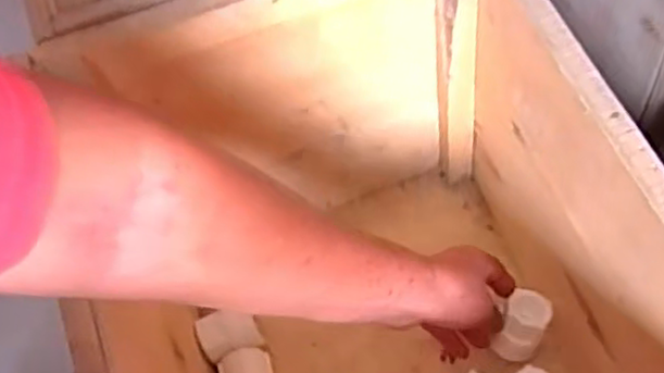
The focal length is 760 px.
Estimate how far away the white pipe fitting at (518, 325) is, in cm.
60.6
